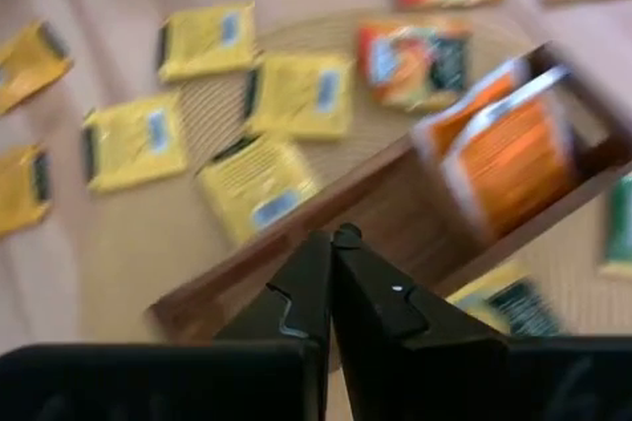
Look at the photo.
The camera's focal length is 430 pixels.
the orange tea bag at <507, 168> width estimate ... 7 centimetres
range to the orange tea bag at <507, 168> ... 22 centimetres
